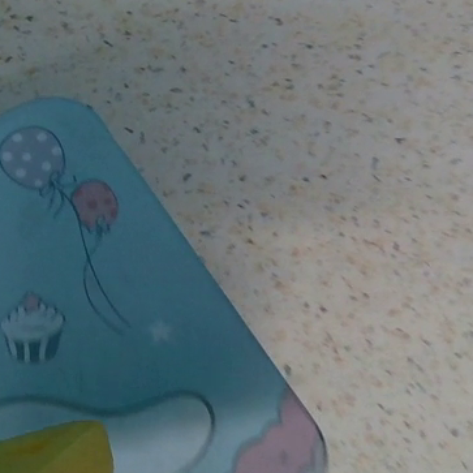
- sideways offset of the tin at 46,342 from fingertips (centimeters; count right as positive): -6.5
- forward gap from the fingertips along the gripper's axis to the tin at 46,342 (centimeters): 3.2
